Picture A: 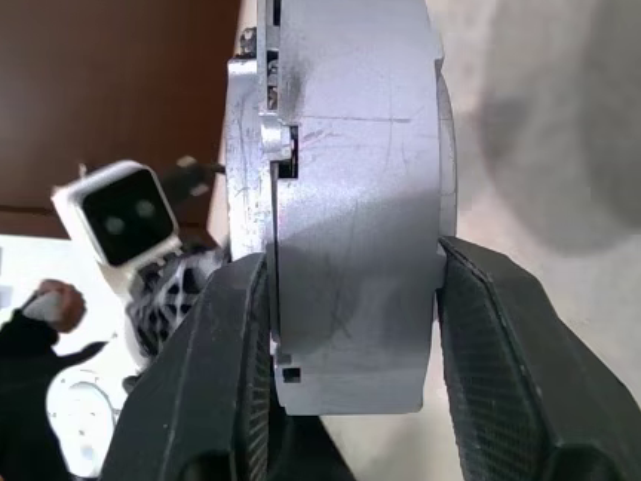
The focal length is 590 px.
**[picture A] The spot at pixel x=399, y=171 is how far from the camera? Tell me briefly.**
I'd say 93mm.

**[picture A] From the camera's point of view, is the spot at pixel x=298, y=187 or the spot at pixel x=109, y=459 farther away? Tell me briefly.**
I'd go with the spot at pixel x=298, y=187.

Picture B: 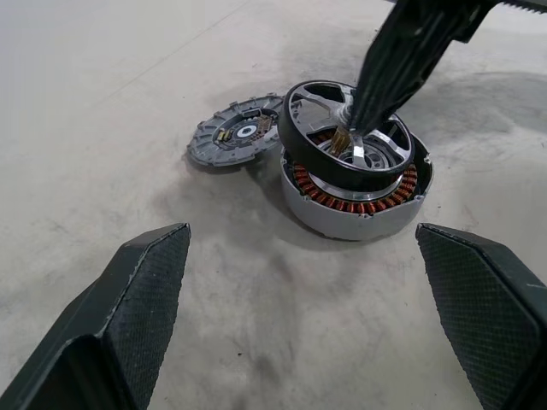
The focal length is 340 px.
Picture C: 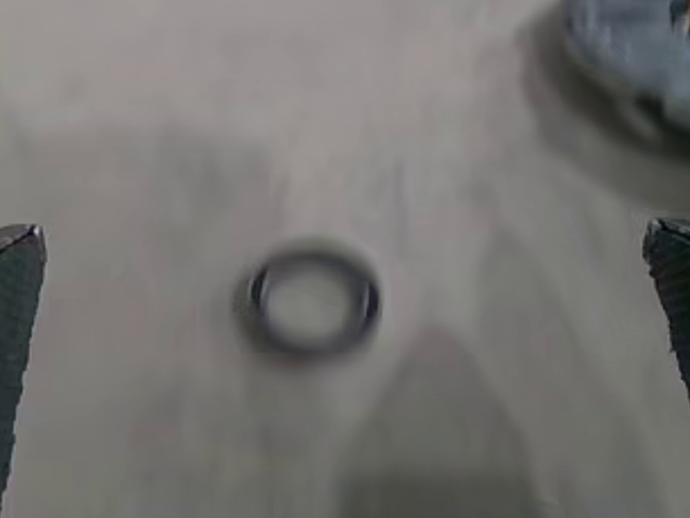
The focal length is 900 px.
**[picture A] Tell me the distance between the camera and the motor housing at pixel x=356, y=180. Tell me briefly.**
I'd say 93mm.

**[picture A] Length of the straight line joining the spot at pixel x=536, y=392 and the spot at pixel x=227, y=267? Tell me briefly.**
Best guess: 46mm.

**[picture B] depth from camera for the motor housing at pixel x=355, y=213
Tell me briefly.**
Approximately 174mm.

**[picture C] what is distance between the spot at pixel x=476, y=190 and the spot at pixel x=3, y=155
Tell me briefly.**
approx 82mm

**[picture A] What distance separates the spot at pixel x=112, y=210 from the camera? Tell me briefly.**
Its depth is about 277mm.

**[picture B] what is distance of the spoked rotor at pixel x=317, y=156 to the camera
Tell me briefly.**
171mm from the camera.

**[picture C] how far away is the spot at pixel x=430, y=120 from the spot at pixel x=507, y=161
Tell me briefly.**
That's roughly 16mm.

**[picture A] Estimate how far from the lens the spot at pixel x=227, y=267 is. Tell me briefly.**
Looks like 88mm.

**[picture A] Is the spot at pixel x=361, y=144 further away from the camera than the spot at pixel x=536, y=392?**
Yes

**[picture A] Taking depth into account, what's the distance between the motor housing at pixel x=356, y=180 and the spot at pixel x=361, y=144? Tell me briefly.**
I'd say 6mm.

